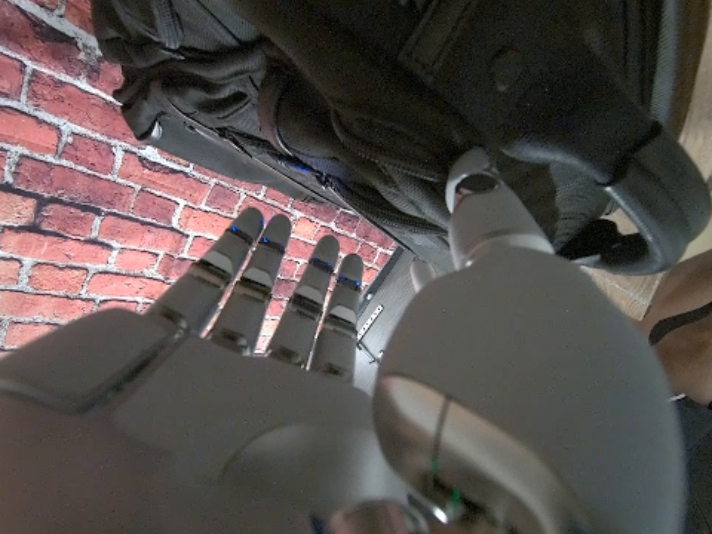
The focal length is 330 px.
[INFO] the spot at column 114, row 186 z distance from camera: 64.1 centimeters
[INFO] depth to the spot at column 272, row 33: 12.5 centimeters
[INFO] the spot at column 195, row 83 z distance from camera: 22.6 centimeters
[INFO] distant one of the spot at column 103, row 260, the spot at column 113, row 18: the spot at column 103, row 260
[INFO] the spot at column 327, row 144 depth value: 17.0 centimeters
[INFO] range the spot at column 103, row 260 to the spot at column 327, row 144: 76.5 centimeters
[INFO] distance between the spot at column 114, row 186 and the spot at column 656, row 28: 79.3 centimeters
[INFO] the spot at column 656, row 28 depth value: 14.2 centimeters
